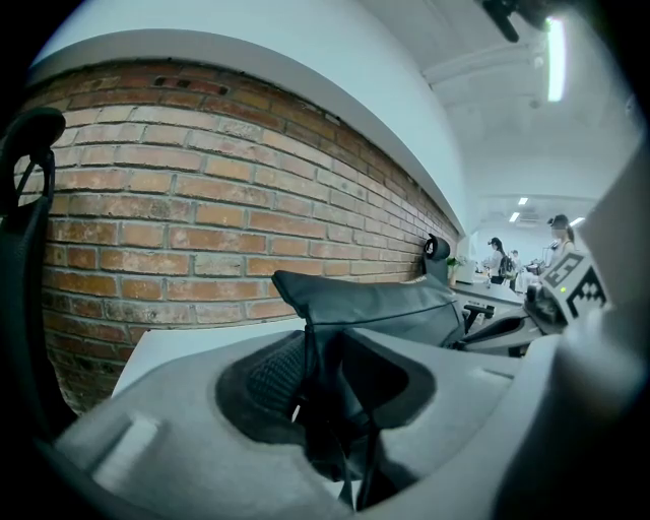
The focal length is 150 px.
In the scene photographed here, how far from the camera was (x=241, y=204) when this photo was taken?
0.328m

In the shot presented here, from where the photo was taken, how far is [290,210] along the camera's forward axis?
404 millimetres

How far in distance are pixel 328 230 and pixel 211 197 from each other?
33.6cm

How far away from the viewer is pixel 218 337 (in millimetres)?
300

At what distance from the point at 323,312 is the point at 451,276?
1.667 m

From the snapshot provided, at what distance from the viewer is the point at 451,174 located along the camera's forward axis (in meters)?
1.011

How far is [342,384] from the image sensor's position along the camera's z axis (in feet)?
0.291

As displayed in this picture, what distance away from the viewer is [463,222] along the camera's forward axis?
151.0 centimetres

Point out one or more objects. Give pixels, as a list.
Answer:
- white ceiling [457, 46]
- strip light [554, 51]

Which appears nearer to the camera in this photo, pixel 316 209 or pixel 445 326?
pixel 445 326

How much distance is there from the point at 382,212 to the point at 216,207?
62.3cm

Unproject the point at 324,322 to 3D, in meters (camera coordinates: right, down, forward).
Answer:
(0.000, 0.046, 0.102)

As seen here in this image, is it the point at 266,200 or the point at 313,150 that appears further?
the point at 313,150

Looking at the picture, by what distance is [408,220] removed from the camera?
2.680 ft

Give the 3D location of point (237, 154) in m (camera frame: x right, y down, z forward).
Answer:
(-0.211, -0.249, 0.302)

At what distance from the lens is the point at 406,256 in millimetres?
838

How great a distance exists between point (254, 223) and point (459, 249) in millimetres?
2889

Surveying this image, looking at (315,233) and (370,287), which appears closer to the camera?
(370,287)
